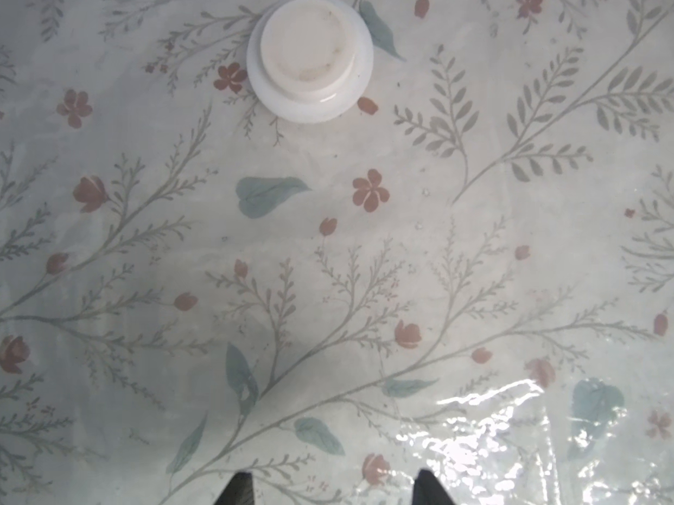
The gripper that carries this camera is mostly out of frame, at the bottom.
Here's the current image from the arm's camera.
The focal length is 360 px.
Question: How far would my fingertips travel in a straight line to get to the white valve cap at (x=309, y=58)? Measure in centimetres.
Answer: 14.7 cm

